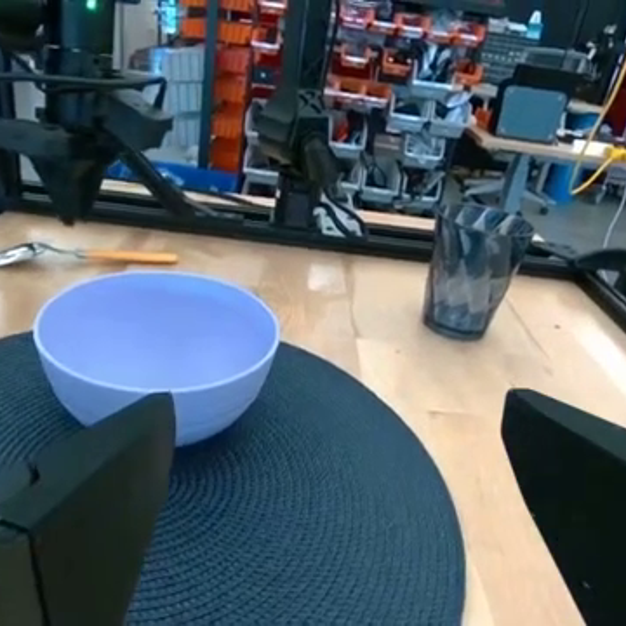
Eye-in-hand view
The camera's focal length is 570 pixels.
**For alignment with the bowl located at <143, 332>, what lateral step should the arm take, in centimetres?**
11.2 to the left

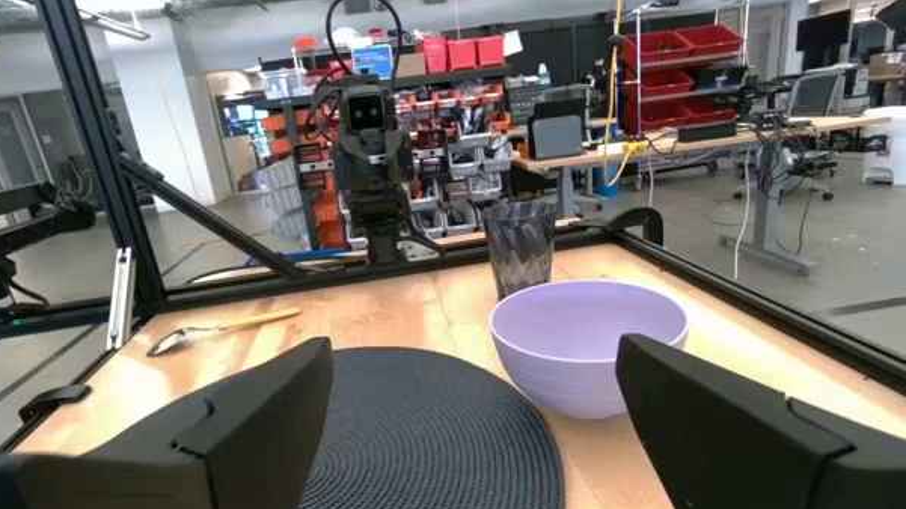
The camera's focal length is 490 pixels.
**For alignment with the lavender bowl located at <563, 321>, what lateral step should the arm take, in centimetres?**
11.4 to the right

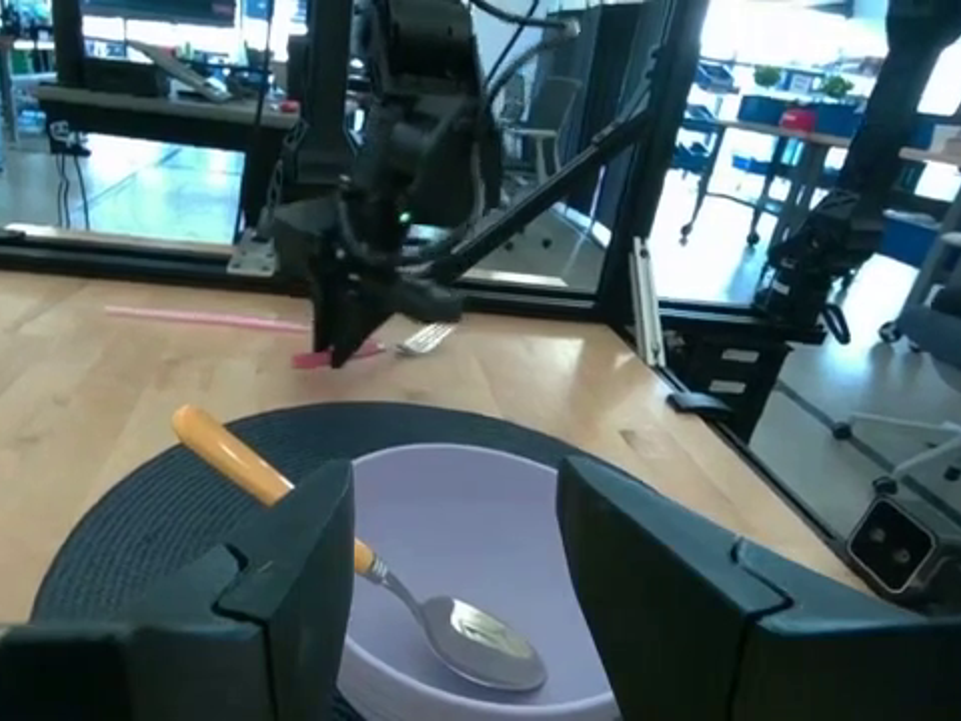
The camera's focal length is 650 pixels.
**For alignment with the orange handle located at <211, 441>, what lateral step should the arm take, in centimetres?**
7.0 to the left

